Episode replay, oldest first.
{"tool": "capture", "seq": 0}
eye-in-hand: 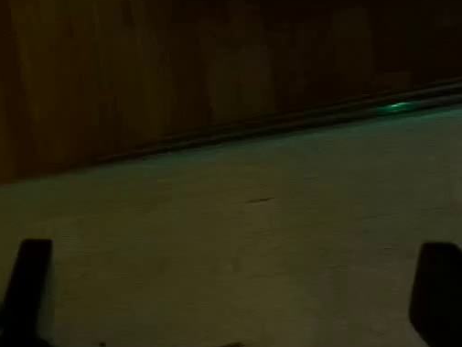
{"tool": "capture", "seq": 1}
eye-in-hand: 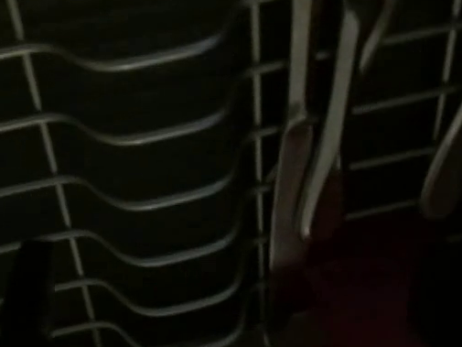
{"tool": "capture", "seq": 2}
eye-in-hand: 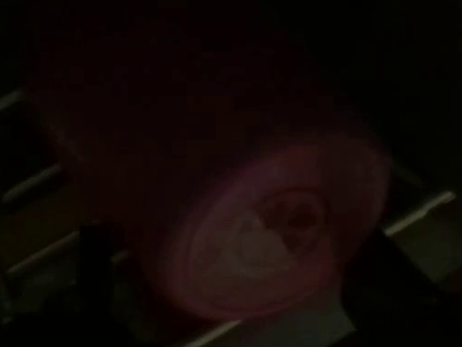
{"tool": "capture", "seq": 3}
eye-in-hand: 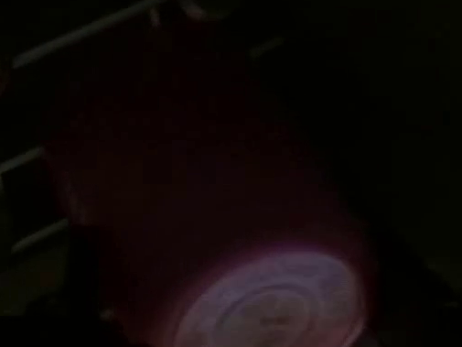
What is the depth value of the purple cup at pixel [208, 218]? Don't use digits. One hundred forty-four millimetres.
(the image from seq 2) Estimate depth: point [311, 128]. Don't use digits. One hundred forty-three millimetres.
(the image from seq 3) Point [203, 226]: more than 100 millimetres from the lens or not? Yes.
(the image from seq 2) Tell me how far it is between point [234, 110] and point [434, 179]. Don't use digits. Seventy-four millimetres.
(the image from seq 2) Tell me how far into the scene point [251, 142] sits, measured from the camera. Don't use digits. One hundred forty-one millimetres.
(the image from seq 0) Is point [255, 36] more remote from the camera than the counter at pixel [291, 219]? Yes.
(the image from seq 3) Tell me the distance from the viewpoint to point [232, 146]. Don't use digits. One hundred fifty-six millimetres.
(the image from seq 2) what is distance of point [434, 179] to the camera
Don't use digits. One hundred ninety-four millimetres.
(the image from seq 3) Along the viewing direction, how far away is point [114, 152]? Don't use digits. One hundred sixty-three millimetres.
